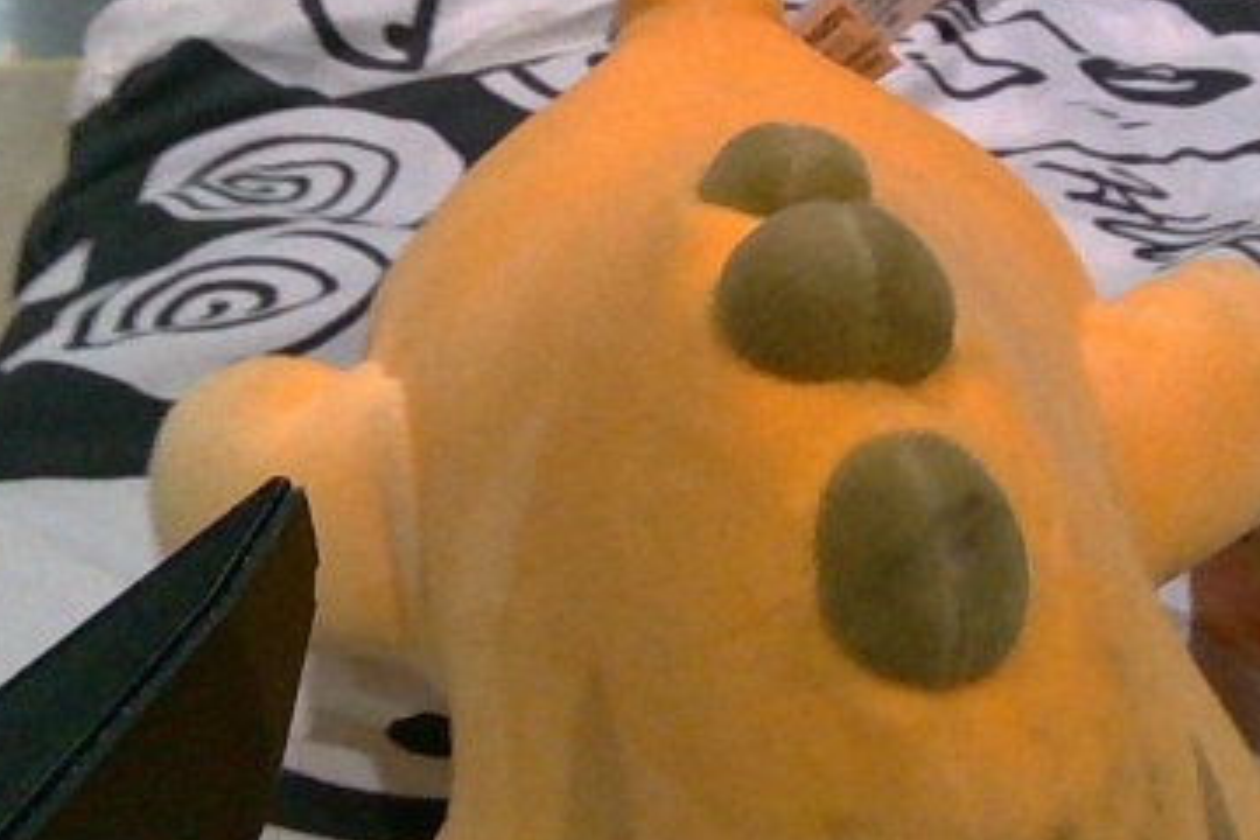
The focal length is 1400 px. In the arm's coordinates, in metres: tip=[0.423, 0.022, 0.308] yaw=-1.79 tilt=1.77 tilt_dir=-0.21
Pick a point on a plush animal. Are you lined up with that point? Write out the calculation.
Plush animal: at (831, 421)
Spot straight below the gripper: (854, 744)
Error right in the picture ≈ -0.002 m
Error up in the picture ≈ 0.019 m
Picture right, in the arm's axes = (cos(yaw), sin(yaw)) = (cos(-1.79), sin(-1.79)) = (-0.217, -0.976)
Picture up, in the arm's axes = (-sin(yaw), cos(yaw)) = (0.976, -0.217)
Move = error right × picture right + error up × picture up = -0.002 × (-0.217, -0.976) + 0.019 × (0.976, -0.217) = (0.019, -0.002) m
Goal = tip + move = (0.423, 0.022) + (0.019, -0.002) = (0.442, 0.020) m
Distance to move = √(0.019² + (-0.002)²) = 0.019 m
Lined up (within 0.02 m)? 0.019 < 0.02, so yes
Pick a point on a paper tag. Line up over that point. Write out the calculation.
Paper tag: at (866, 5)
Spot straight below the gripper: (854, 744)
Error right in the picture ≈ 0.013 m
Error up in the picture ≈ 0.207 m
Picture right, in the arm's axes = (cos(yaw), sin(yaw)) = (cos(-1.79), sin(-1.79)) = (-0.217, -0.976)
Picture up, in the arm's axes = (-sin(yaw), cos(yaw)) = (0.976, -0.217)
Move = error right × picture right + error up × picture up = 0.013 × (-0.217, -0.976) + 0.207 × (0.976, -0.217) = (0.199, -0.058) m
Goal = tip + move = (0.423, 0.022) + (0.199, -0.058) = (0.622, -0.036) m
Distance to move = √(0.199² + (-0.058)²) = 0.207 m
Already lined up (within 0.02 m)? 0.207 ≥ 0.02, so no
